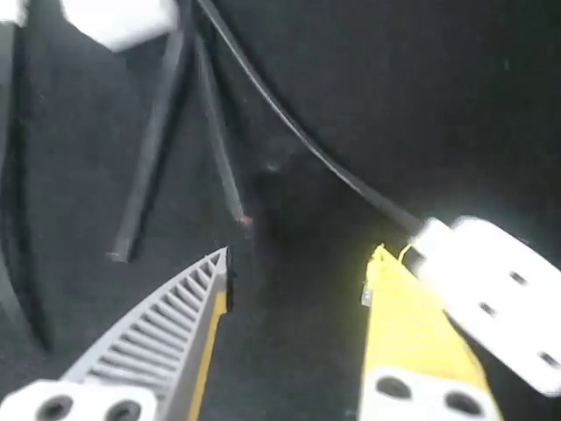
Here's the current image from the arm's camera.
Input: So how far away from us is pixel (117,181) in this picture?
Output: Depth: 14.7 cm.
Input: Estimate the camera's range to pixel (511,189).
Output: Roughly 12.7 cm.
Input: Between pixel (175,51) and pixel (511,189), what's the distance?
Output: Approximately 11.9 cm.
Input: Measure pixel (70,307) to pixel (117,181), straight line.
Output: They're about 5.2 cm apart.
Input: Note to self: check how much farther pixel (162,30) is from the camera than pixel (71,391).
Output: Close to 6.7 cm.
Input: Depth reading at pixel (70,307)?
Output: 15.3 cm or so.
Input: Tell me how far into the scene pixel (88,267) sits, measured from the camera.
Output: Its depth is about 15.1 cm.
